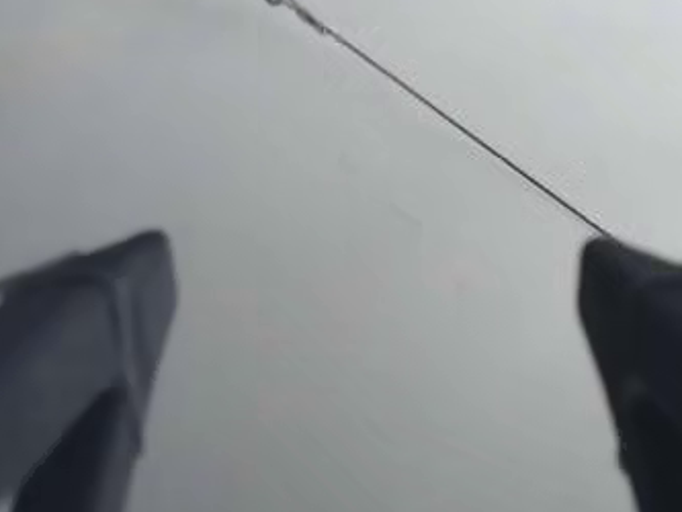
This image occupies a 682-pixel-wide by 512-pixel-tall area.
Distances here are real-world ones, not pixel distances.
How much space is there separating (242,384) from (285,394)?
0.022 metres

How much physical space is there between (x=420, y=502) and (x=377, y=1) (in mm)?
347

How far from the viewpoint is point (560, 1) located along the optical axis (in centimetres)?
82.9

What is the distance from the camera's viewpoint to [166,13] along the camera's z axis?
2.649ft

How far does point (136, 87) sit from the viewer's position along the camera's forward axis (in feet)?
2.506

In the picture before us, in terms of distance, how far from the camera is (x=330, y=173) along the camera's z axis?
0.736 metres

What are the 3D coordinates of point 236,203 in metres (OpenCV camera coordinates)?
(-0.057, -0.029, 0.717)

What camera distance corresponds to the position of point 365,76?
30.85 inches

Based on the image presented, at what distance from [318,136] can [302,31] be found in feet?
0.282

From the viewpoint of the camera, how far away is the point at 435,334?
26.51 inches

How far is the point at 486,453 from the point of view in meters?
0.632

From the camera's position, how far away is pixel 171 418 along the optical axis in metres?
0.635

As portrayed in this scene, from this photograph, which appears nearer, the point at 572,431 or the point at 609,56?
the point at 572,431

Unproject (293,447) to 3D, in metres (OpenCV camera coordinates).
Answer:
(-0.023, 0.092, 0.629)

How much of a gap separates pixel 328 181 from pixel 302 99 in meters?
0.065

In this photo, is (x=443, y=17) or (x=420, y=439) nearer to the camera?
(x=420, y=439)

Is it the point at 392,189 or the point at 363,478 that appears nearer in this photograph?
the point at 363,478

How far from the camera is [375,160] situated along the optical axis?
74.5 centimetres

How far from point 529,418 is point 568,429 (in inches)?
0.78

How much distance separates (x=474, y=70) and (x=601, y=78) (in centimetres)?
7.7

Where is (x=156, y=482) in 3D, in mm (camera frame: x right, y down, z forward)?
(-86, 106, 614)
